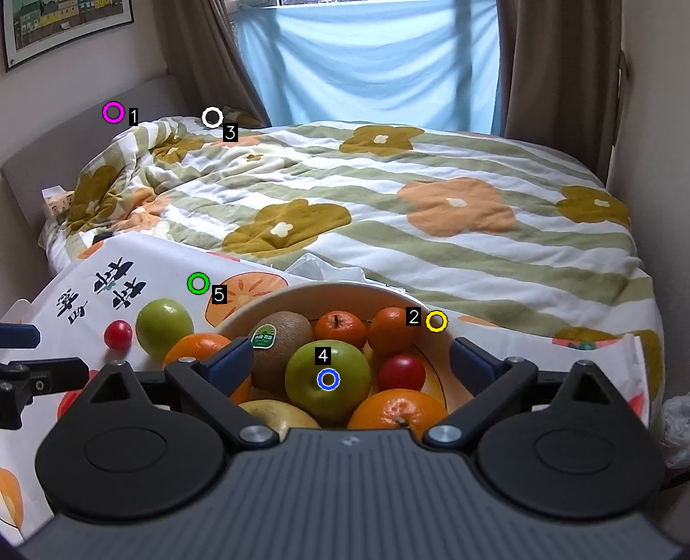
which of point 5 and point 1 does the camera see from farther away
Point 1.

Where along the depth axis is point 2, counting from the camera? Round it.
22 centimetres.

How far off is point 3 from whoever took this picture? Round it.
163 centimetres.

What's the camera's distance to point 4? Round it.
18 centimetres.

